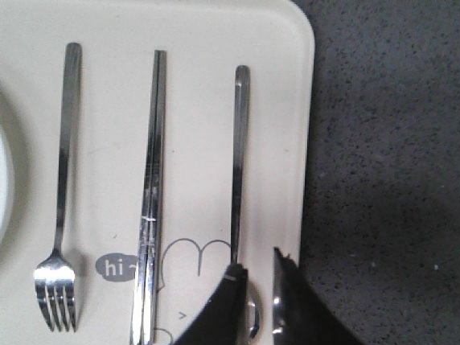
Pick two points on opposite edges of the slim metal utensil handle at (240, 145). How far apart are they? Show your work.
Real size ≈ 12.8 cm
Edges: (237, 261), (243, 65)
Size in the image = √((243 - 237)² + (261 - 65)²) = 196 px
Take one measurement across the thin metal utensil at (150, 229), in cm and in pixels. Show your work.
Real size ≈ 18.9 cm
Edges: (141, 344), (165, 52)
Size in the image = √((165 - 141)² + (344 - 52)²) = 293 px
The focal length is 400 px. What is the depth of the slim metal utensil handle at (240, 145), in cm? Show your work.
Distance from the camera = focal length × real size / size in the image = 400 × 12.8 / 196 = 26.1 cm
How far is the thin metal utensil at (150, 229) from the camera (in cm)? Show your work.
Distance from the camera = focal length × real size / size in the image = 400 × 18.9 / 293 = 25.8 cm
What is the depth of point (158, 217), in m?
0.256
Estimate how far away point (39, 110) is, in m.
0.264
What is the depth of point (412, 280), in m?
0.253
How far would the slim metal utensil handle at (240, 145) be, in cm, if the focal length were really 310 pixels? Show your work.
Distance from the camera = focal length × real size / size in the image = 310 × 12.8 / 196 = 20.2 cm
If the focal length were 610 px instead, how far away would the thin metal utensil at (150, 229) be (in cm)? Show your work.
Distance from the camera = focal length × real size / size in the image = 610 × 18.9 / 293 = 39.3 cm
